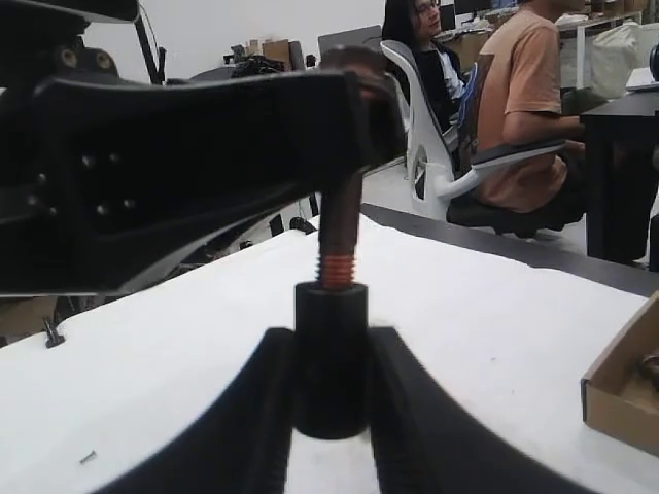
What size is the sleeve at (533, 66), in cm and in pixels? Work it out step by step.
Actual size ≈ 21.5 cm
Endpoints: (533, 29), (533, 111)
Size in pixels = 111 - 29 = 82 px
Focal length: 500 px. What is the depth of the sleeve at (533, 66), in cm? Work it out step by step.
Depth = focal length × actual size / size in pixels = 500 × 21.5 / 82 = 131.1 cm
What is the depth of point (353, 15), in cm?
439.8
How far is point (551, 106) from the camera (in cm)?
137.8
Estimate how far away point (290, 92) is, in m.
0.11
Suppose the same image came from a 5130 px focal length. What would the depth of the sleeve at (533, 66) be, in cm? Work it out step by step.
Depth = focal length × actual size / size in pixels = 5130 × 21.5 / 82 = 1345.1 cm
